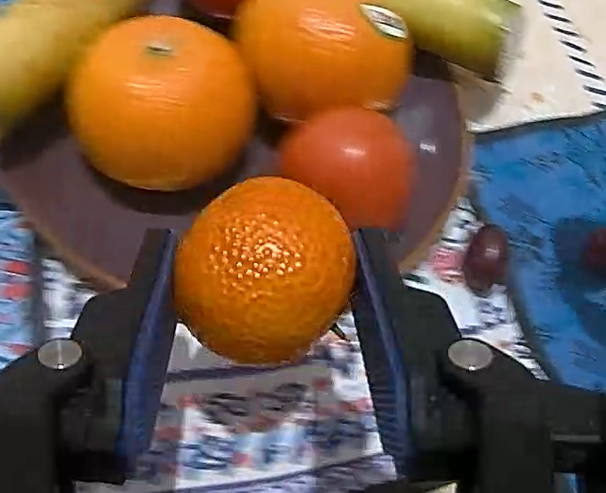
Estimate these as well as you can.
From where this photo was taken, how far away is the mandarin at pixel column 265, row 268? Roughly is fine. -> It's about 103 mm away.
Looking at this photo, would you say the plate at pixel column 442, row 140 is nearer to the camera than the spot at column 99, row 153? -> no
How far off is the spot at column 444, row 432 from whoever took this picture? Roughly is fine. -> It's 73 mm away.
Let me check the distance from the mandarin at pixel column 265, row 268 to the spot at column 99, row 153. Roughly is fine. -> It's about 101 mm.
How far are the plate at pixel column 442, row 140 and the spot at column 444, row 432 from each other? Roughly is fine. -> Somewhere around 177 mm.
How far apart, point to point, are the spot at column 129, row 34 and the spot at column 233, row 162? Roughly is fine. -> About 57 mm.
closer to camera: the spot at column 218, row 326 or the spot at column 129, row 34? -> The spot at column 218, row 326, I think.
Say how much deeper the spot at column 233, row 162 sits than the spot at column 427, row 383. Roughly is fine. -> by 119 mm
